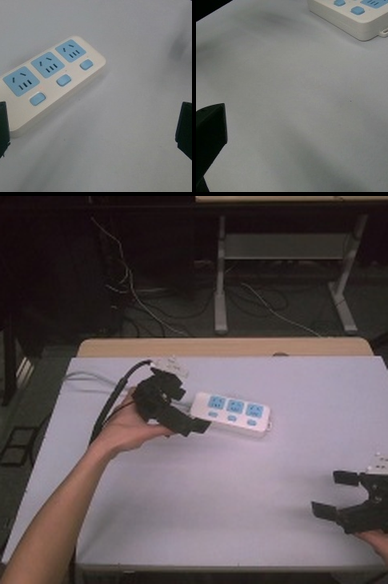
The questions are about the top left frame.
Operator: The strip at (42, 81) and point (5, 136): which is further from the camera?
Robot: the strip at (42, 81)
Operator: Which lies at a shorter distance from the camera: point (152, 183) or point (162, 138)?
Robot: point (152, 183)
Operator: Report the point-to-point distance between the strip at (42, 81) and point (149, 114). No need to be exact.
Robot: around 6 inches
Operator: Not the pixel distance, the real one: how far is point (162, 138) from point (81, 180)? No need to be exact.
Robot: around 5 inches
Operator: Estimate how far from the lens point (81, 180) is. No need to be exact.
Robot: around 8 inches
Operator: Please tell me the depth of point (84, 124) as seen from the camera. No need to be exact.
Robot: around 9 inches
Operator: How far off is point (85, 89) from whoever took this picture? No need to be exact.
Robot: around 10 inches
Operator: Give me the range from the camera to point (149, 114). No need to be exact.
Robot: around 10 inches
